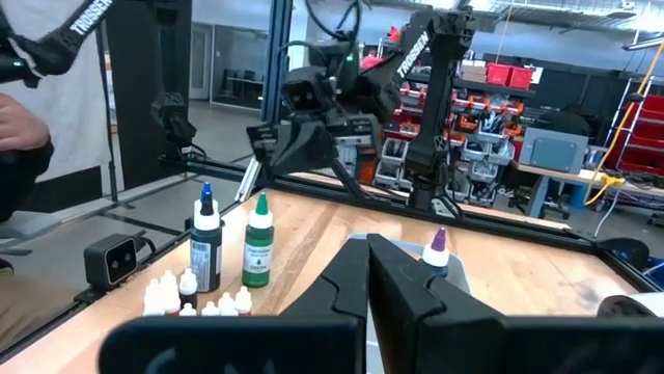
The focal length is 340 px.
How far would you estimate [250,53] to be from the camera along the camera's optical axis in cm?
437.5

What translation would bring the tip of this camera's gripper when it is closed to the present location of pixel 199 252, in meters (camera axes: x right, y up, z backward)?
(-0.163, -0.055, -0.272)

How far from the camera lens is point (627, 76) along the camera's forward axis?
3.451 metres

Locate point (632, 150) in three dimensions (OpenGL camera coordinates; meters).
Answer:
(3.105, 0.395, -3.457)

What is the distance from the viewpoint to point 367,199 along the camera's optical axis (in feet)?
2.466

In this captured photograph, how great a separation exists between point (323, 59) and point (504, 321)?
44.1 centimetres

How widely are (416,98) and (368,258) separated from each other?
2236mm

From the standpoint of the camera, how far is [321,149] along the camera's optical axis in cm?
40.5

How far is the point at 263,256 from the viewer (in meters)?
0.412

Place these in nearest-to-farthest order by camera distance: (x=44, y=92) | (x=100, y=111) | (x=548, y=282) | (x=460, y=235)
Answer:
1. (x=548, y=282)
2. (x=460, y=235)
3. (x=44, y=92)
4. (x=100, y=111)

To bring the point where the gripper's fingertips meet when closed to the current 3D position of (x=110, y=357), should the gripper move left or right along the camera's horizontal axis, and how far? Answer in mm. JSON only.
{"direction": "left", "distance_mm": 35}

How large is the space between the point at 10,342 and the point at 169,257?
0.589ft

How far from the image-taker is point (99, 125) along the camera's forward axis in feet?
7.488

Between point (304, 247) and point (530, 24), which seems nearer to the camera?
point (304, 247)

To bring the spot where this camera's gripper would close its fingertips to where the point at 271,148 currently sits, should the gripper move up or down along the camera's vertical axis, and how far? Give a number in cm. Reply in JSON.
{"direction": "up", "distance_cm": 7.4}

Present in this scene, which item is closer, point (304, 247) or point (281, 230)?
point (304, 247)

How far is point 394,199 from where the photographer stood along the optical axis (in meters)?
0.779

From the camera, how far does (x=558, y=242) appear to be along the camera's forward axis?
0.691 meters

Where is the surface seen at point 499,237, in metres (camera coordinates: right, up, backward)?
(0.346, -0.103, -0.699)

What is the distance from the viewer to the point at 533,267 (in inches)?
23.19

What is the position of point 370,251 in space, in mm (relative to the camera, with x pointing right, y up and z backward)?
(10, -17, -90)

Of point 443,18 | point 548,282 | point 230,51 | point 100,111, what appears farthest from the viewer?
point 230,51

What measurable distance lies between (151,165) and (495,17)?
405.4 cm

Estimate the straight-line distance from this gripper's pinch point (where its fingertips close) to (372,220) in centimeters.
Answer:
58.7

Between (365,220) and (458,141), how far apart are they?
1.699m

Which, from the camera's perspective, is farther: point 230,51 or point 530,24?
point 230,51

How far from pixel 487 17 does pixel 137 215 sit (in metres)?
4.202
